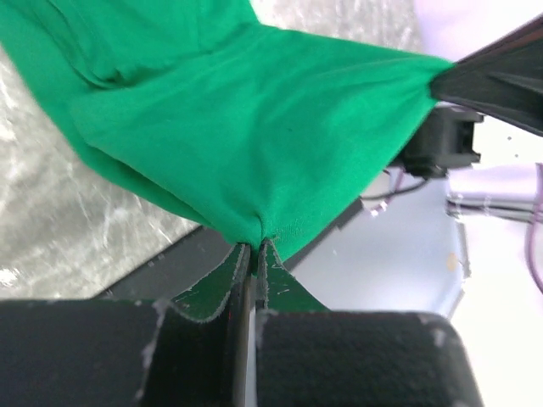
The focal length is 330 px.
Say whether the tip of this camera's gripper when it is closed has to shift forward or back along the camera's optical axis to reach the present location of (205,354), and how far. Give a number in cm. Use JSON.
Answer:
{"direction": "back", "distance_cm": 9.9}

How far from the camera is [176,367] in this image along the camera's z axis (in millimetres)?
41

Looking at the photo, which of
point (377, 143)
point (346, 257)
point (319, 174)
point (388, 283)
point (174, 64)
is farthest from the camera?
point (388, 283)

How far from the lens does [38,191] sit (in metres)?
0.240

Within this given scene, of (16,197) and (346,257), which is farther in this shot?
(346,257)

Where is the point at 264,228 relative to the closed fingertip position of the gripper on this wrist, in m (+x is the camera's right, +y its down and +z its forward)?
(0.003, -0.007, 0.001)

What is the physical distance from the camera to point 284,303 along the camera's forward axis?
0.078m

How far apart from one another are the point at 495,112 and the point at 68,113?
0.969 feet

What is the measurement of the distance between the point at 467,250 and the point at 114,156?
901 mm

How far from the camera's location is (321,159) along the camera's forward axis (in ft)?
0.611

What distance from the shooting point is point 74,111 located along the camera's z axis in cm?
23.8

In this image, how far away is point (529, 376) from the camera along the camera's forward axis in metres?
0.787

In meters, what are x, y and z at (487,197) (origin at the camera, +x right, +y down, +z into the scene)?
(0.455, -0.018, 0.688)

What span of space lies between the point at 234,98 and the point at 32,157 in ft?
0.498

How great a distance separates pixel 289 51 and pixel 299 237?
18.3 cm

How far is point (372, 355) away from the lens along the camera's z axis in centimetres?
3.0

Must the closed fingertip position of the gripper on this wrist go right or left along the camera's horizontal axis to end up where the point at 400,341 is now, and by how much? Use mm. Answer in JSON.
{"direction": "right", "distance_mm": 18}

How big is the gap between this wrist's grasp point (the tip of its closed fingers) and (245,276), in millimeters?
52

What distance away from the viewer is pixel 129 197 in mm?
283

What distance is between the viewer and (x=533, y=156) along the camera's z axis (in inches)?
14.45

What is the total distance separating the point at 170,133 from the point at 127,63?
0.275 ft

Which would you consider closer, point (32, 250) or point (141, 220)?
point (32, 250)

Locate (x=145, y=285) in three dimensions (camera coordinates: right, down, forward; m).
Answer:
(-0.111, 0.071, 0.294)

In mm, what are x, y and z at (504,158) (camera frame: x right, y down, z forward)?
(267, -53, 375)

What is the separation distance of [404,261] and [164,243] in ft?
1.559

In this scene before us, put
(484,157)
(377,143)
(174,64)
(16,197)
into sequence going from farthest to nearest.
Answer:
(484,157) > (174,64) > (16,197) > (377,143)

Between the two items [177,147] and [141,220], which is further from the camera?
[141,220]
